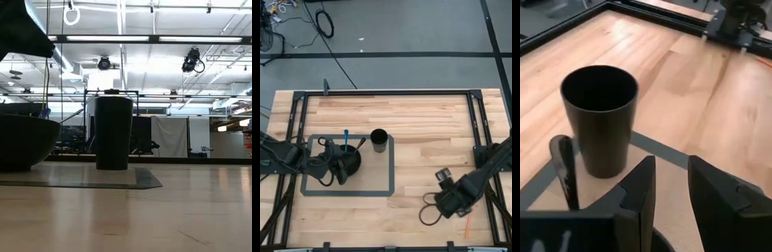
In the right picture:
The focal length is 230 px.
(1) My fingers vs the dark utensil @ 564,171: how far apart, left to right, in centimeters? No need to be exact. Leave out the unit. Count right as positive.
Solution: -8
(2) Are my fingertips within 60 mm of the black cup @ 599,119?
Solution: nope
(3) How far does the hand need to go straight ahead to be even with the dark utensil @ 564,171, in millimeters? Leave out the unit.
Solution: 69
